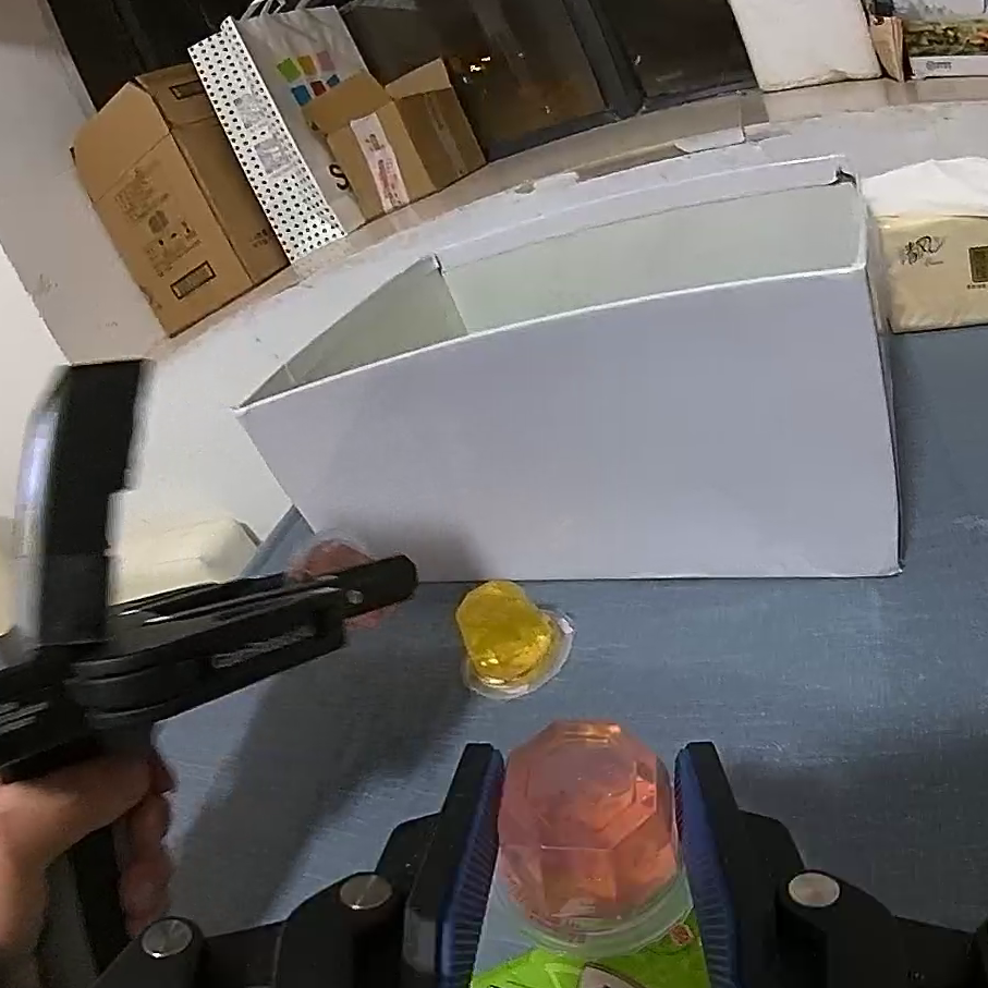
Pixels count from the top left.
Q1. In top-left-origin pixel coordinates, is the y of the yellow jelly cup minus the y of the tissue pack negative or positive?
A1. positive

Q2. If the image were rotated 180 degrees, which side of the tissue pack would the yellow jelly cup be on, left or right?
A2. right

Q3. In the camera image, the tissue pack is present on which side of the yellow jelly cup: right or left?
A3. right

